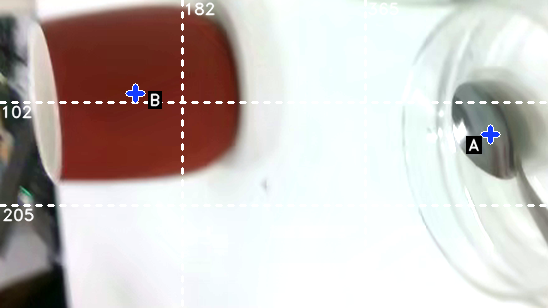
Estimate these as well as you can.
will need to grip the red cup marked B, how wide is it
About 11.1 centimeters, judging by the image.
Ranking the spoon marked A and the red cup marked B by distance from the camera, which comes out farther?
The red cup is the farther one.
